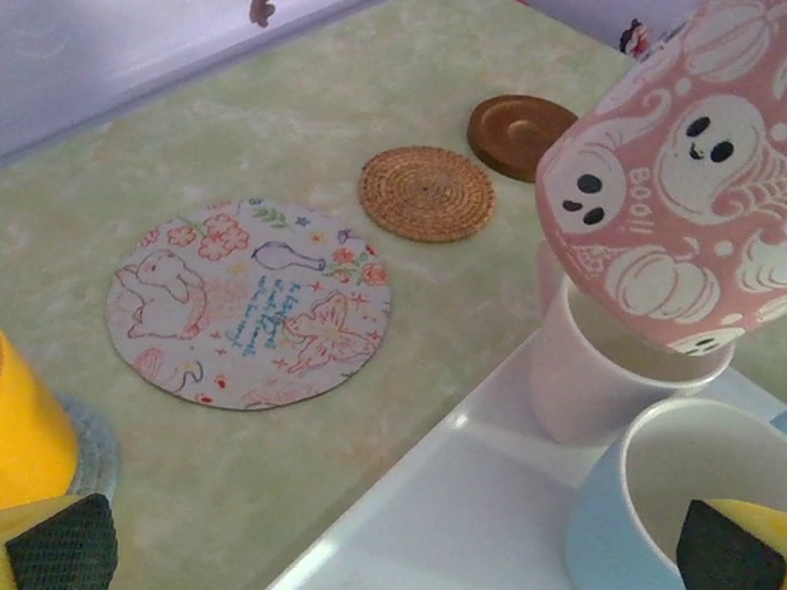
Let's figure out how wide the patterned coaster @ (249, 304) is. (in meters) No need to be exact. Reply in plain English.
Width-wise, the patterned coaster @ (249, 304) comes in at 0.18 m.

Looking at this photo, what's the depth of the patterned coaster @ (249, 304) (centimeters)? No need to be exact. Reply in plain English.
Relative to the camera, the patterned coaster @ (249, 304) sits at a depth of 38 cm.

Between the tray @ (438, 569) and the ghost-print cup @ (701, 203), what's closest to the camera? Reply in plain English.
Between the tray @ (438, 569) and the ghost-print cup @ (701, 203), the one that comes first in depth is the ghost-print cup.

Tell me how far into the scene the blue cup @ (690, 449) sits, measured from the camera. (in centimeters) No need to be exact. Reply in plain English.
Measured from the camera, the blue cup @ (690, 449) is 26 cm away.

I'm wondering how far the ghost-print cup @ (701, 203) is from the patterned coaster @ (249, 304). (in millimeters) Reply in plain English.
A string stretched from the patterned coaster @ (249, 304) to the ghost-print cup @ (701, 203) would measure 285 mm.

